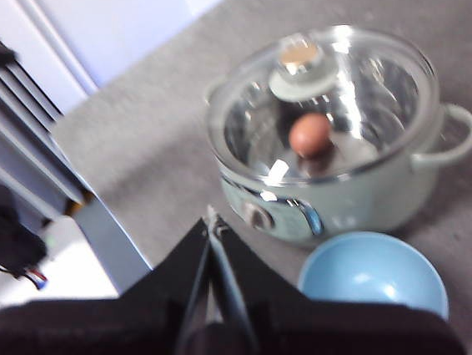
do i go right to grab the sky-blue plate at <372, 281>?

yes

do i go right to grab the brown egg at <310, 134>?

yes

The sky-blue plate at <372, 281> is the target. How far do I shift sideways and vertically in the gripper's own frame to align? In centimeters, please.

16.0 centimeters right, then 18.2 centimeters down

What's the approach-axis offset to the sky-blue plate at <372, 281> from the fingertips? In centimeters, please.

18.9 centimeters

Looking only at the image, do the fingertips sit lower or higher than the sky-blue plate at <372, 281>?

higher

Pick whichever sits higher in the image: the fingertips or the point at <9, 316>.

the fingertips

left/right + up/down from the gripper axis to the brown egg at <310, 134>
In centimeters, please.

11.7 centimeters right, then 6.6 centimeters down

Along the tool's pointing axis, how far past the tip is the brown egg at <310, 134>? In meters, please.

0.303 meters

